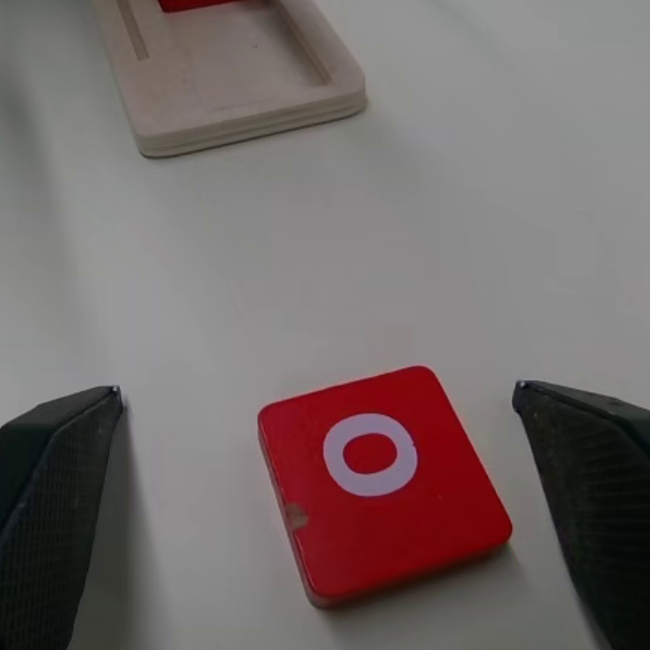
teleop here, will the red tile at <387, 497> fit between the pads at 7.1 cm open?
Yes

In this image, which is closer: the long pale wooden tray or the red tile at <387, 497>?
red tile

